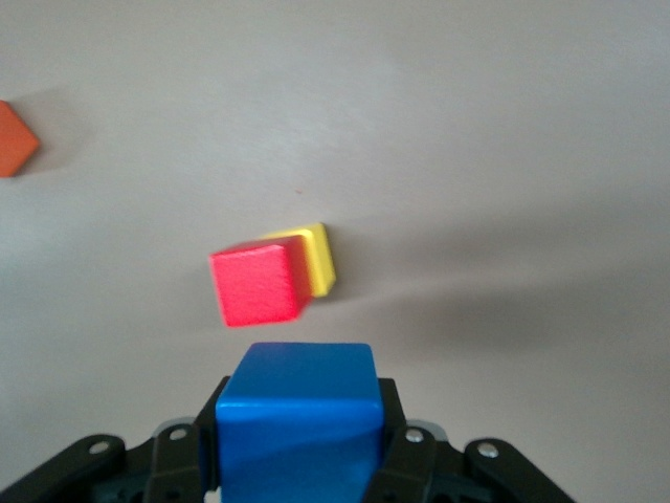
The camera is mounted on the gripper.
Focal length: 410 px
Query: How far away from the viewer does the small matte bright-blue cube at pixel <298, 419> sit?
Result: About 0.120 meters
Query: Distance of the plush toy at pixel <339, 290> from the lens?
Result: The camera can't see the plush toy from here.
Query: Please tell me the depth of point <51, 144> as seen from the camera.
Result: About 0.356 meters
